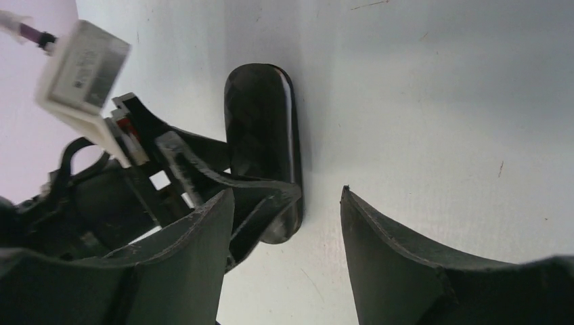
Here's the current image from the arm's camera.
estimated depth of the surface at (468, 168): 17 centimeters
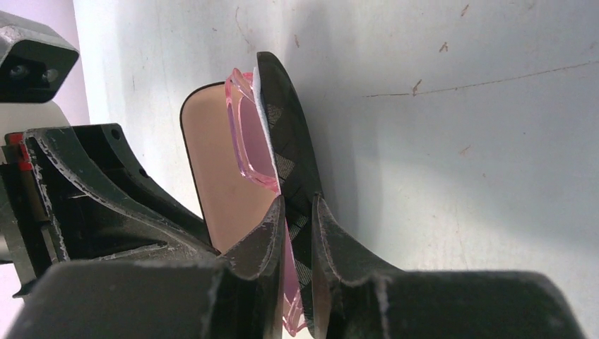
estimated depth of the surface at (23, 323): 3 centimeters
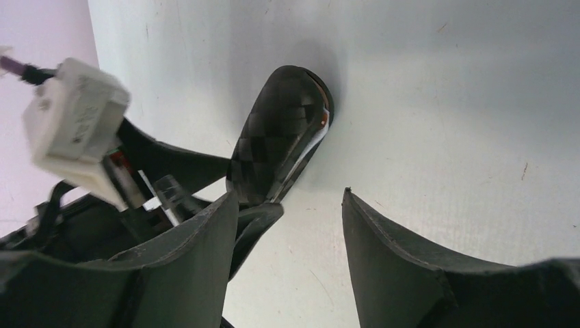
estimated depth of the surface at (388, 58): 19 centimeters
